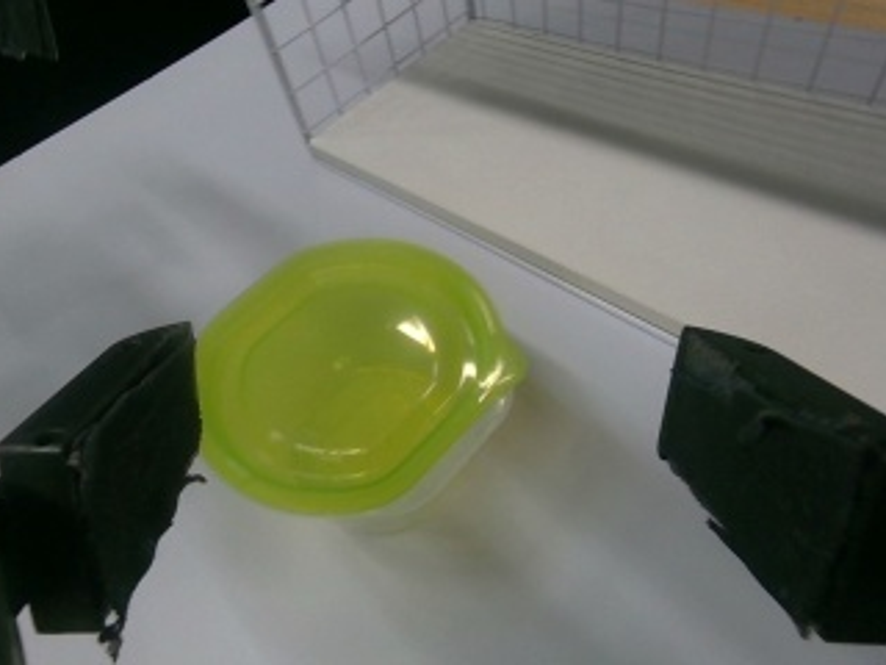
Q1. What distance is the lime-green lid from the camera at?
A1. 20.1 cm

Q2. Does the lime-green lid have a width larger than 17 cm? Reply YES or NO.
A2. NO

